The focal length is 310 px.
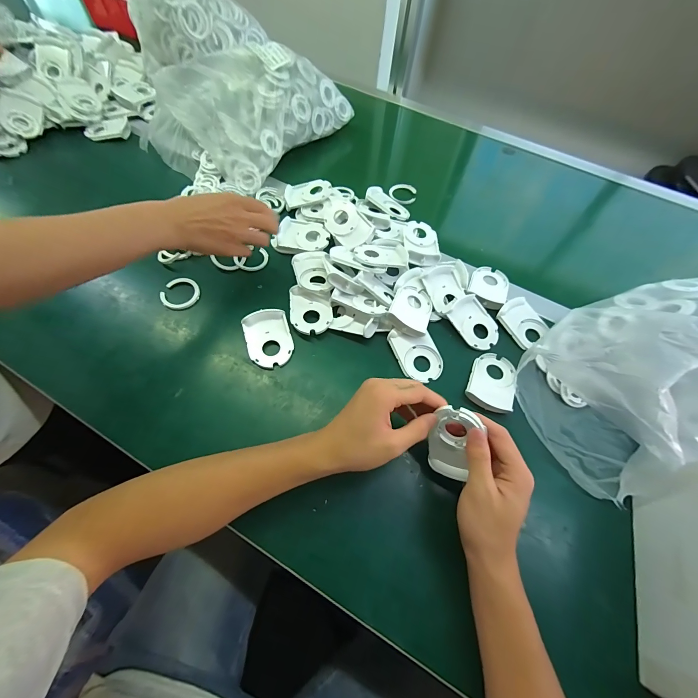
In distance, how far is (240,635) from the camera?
1.403ft

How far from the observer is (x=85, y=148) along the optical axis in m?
0.615

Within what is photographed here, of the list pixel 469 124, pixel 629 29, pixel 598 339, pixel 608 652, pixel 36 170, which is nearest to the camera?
pixel 608 652

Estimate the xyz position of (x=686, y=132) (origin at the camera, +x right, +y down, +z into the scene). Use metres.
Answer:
(1.483, -0.951, 1.372)

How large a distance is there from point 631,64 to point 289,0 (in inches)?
61.08

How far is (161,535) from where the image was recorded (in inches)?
10.48

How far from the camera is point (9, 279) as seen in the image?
253 mm

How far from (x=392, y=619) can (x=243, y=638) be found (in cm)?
27.7

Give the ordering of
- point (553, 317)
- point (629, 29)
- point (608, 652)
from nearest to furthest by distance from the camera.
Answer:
point (608, 652) < point (553, 317) < point (629, 29)

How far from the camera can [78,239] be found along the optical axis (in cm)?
27.7

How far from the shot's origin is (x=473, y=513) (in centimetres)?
27.3

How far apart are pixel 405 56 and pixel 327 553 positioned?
997mm

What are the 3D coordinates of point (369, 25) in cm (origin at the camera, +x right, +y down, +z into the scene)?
(10.0, -155.2, 149.8)

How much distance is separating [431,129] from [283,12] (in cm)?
86.0

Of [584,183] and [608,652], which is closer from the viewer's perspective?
[608,652]

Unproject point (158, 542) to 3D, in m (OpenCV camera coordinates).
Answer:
(-0.163, 0.166, 0.268)

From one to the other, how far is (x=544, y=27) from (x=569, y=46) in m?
0.148

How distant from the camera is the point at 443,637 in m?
0.284

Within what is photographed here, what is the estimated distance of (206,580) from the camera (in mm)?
432

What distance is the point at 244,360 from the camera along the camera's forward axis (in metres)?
0.404

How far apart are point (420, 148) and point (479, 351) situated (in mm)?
1765

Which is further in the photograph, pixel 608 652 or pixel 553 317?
pixel 553 317

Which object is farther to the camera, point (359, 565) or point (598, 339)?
point (598, 339)
